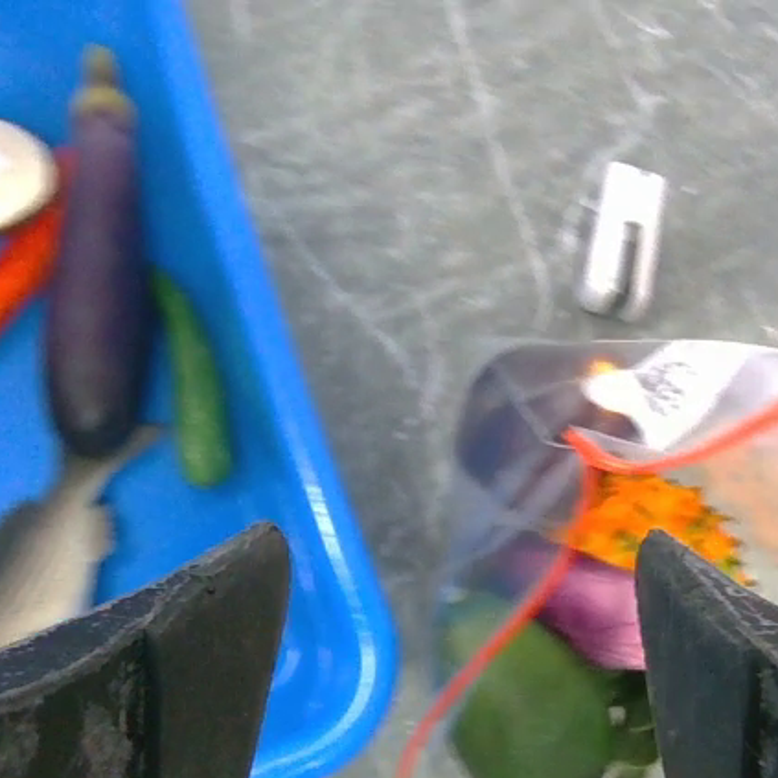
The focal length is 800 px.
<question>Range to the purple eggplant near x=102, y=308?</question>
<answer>~386 mm</answer>
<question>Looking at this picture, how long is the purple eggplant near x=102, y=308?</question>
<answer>~186 mm</answer>
